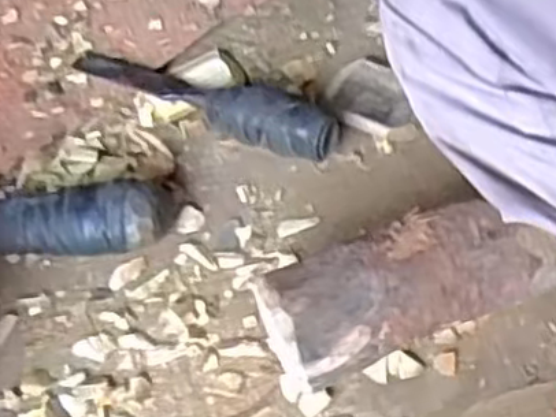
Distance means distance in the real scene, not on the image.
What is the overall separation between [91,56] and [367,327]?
31.2 centimetres

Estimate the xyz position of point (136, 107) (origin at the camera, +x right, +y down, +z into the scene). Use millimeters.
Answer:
(-95, -68, 654)

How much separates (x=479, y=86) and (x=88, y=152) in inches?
11.09

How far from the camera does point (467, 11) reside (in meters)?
0.462

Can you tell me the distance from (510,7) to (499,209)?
0.111 metres

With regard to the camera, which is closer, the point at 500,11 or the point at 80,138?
the point at 500,11

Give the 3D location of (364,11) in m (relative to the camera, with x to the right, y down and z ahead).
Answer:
(0.063, -0.142, 0.690)

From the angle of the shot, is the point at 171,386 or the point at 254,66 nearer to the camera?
the point at 171,386

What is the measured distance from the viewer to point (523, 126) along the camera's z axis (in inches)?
18.32

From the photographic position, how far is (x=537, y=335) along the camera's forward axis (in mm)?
541

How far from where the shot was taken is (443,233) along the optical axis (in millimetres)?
503

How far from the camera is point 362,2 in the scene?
69.6cm

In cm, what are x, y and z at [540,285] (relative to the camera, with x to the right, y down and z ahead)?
(14.5, 4.2, 51.2)

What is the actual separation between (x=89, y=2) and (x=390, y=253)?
0.340m

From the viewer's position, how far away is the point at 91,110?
66.0 cm

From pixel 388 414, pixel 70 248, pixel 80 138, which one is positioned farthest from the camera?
pixel 80 138

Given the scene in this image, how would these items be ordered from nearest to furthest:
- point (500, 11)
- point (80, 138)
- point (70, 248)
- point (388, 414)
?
point (500, 11)
point (388, 414)
point (70, 248)
point (80, 138)

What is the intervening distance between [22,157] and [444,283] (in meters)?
0.298

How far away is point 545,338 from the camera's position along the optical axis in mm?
539

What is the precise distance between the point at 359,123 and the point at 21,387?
10.42 inches

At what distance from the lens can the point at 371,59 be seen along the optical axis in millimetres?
652

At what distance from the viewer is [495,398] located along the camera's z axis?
1.709ft

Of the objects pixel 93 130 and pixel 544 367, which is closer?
pixel 544 367
